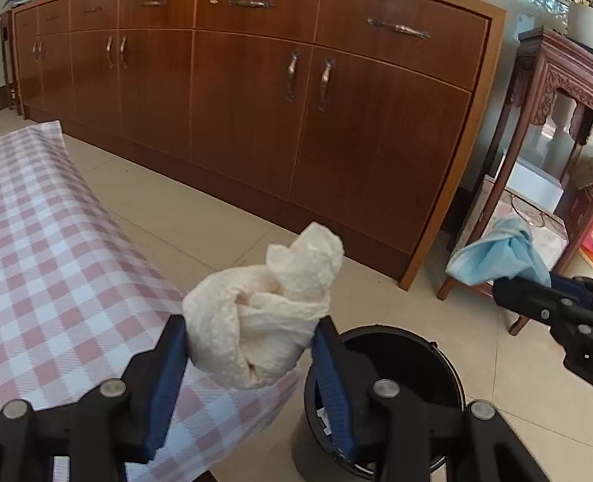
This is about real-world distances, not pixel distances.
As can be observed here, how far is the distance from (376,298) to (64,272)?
795 millimetres

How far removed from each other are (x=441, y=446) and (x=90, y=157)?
5.040ft

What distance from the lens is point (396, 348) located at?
50.3cm

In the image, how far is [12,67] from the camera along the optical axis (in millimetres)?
1328

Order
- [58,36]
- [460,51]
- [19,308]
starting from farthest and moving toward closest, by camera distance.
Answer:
[58,36]
[460,51]
[19,308]

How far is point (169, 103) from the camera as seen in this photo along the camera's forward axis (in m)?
0.982

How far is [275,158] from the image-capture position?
0.922 metres

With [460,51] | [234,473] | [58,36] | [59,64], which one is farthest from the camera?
[59,64]

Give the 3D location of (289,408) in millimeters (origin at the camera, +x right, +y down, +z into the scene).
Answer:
(-4, 325, 601)

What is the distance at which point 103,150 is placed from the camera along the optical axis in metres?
1.285

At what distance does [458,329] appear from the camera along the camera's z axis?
84.2 cm

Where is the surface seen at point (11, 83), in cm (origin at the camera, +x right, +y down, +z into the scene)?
(-187.5, -109.1, 148.8)

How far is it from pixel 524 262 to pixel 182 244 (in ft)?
2.900

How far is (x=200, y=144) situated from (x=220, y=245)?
343 millimetres

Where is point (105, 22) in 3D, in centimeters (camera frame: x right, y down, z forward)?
(-67.3, -82.1, 90.8)

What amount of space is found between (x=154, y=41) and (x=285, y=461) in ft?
3.878

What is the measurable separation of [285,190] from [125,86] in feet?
2.369

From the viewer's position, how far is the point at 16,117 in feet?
5.108

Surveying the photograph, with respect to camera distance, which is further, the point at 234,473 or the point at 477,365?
the point at 477,365

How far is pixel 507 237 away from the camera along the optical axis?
0.516 feet

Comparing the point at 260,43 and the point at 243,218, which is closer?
the point at 260,43

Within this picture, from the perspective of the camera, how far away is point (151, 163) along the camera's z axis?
3.863ft

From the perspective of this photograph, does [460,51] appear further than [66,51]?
No
